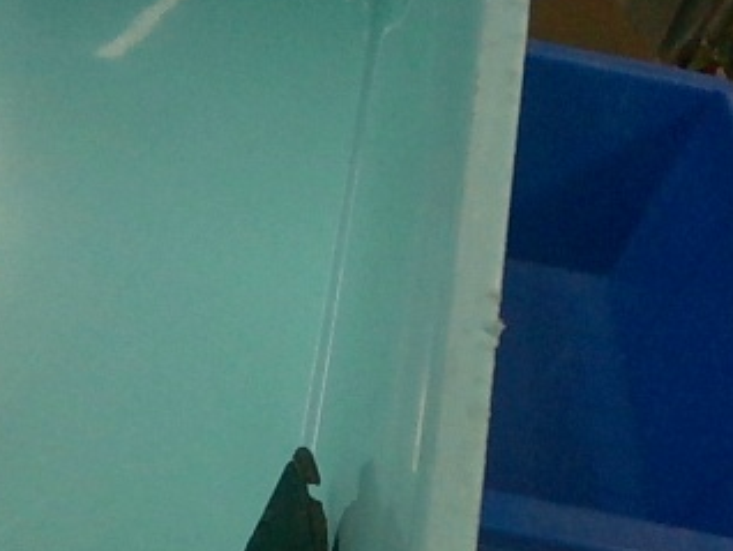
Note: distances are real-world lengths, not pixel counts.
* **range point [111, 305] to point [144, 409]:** 2 centimeters.
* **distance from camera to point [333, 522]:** 9 centimeters.
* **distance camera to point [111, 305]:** 16 centimeters.
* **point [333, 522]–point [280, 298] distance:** 8 centimeters.
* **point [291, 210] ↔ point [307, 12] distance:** 4 centimeters.
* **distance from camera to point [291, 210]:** 17 centimeters.
